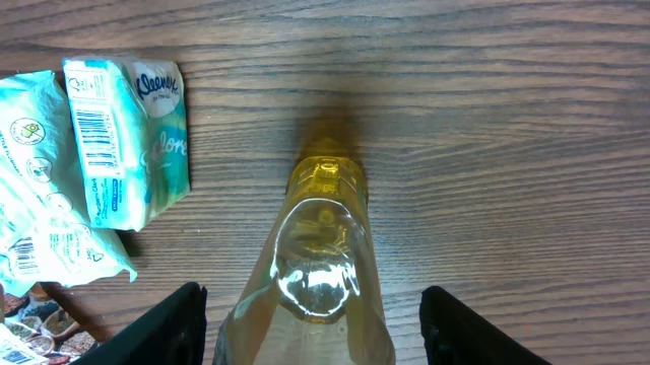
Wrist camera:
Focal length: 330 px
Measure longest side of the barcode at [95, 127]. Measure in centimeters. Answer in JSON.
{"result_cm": 2.8}
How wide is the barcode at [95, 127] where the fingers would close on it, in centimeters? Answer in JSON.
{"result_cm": 1.6}
